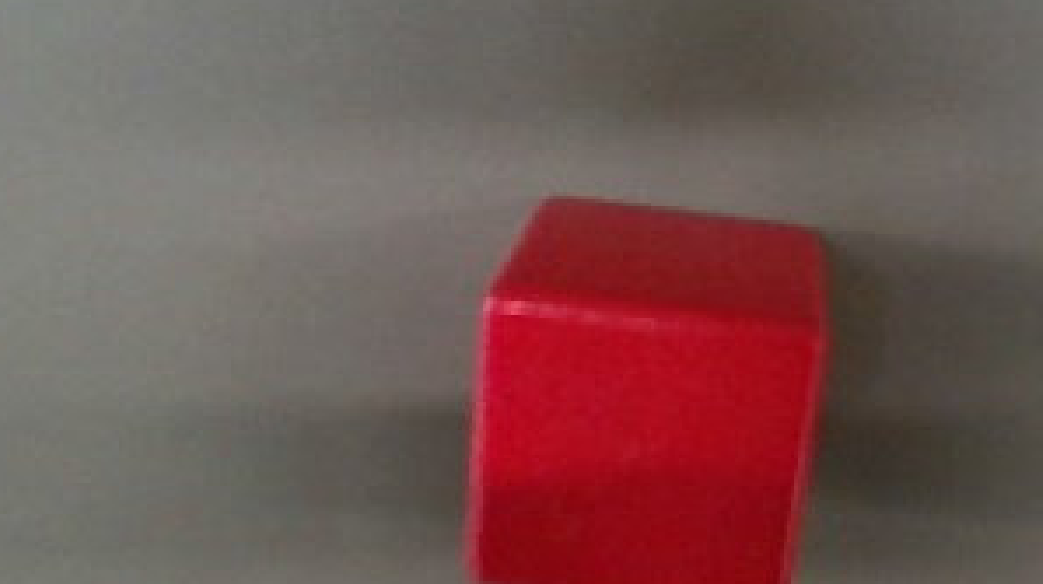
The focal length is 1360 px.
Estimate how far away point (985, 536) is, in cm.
25.0
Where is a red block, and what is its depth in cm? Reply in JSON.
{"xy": [652, 358], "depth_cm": 19.6}
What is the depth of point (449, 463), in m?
0.252
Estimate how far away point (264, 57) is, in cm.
23.4
